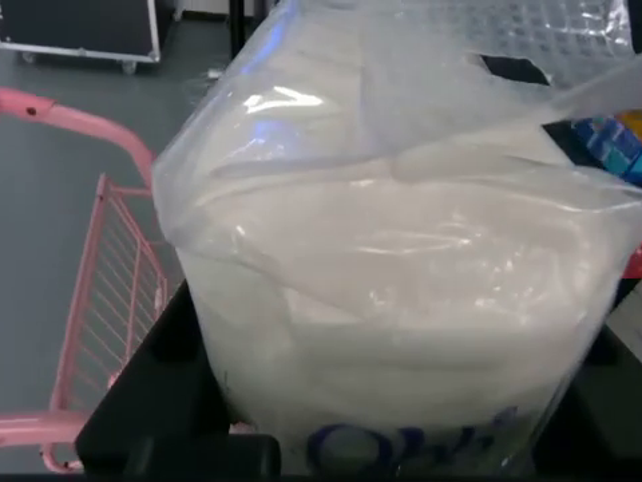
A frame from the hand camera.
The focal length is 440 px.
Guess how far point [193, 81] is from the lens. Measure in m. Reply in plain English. It's 2.45m away.
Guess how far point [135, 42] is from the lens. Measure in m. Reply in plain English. It's 2.18m away.
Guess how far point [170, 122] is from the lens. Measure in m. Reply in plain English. It's 2.15m away.
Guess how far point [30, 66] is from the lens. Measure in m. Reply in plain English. It's 2.27m away.
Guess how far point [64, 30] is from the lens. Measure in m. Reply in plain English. It's 2.07m away.
